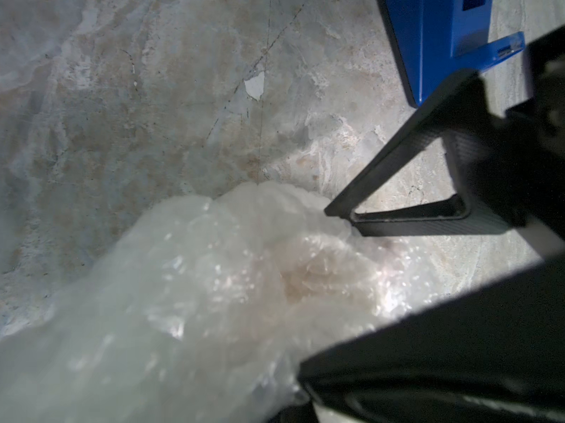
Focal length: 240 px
The surface at (236, 34) has a depth from the camera of 17.7 centimeters.
The surface at (0, 53) sits 13.3 centimeters from the camera.
The surface at (240, 55) is more remote from the camera than the surface at (386, 164) by 6.9 centimeters.
The camera depth at the surface at (127, 151) is 15.3 centimeters.
The camera sees the surface at (40, 190) at a depth of 13.7 centimeters.
Measured in 3D, the distance from the surface at (236, 34) to the surface at (240, 55) is 1.4 centimeters.
